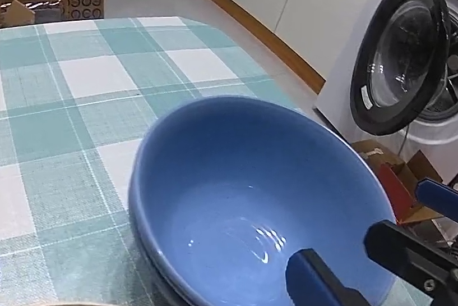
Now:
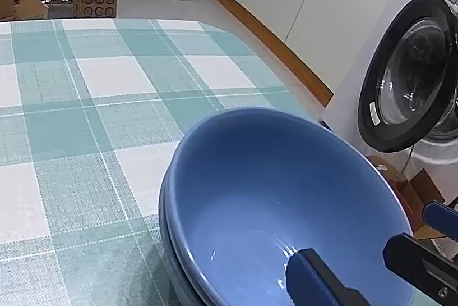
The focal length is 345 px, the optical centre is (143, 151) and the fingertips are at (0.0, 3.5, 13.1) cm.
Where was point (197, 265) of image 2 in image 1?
[167, 258]
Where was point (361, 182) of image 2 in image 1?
[338, 165]
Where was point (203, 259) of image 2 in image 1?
[177, 250]
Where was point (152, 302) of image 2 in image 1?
[136, 292]
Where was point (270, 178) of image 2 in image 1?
[247, 166]
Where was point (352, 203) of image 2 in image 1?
[333, 190]
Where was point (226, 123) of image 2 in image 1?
[195, 112]
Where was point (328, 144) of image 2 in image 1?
[305, 130]
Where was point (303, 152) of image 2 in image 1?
[279, 139]
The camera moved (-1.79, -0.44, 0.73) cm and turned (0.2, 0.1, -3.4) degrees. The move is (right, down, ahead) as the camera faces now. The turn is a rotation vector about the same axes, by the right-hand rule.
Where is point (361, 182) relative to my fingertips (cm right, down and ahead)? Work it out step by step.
Match in image 1: (338, 165)
Lens distortion: too large to triangulate
Depth ≈ 21.5 cm
Right of the camera ≈ 16.0 cm
Down from the camera ≈ 2.3 cm
From the fingertips = (right, down, depth) − fingertips = (16.0, 2.3, 21.5) − (0.0, 3.5, 13.1) = (16.0, -1.2, 8.4) cm
Between the fingers? no
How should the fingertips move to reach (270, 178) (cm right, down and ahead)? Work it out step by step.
Match in image 1: (247, 166)
Lens distortion: too large to triangulate
Depth ≈ 25.0 cm
Right of the camera ≈ 9.7 cm
Down from the camera ≈ 2.1 cm
From the fingertips = (right, down, depth) − fingertips = (9.7, 2.1, 25.0) − (0.0, 3.5, 13.1) = (9.7, -1.4, 11.9) cm
Between the fingers? no
